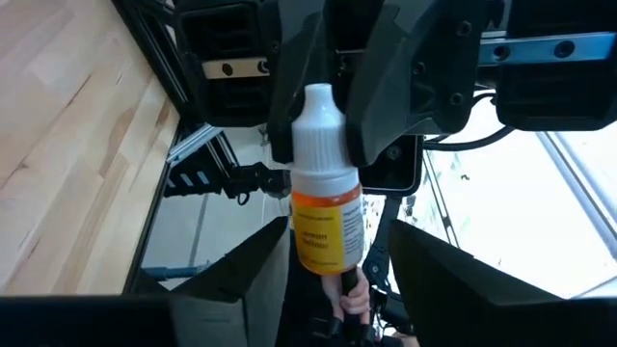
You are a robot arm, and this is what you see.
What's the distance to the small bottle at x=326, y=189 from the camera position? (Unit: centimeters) About 7.2cm.
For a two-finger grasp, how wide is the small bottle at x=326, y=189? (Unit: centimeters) About 1.6cm.
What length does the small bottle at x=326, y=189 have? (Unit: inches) About 1.8in.
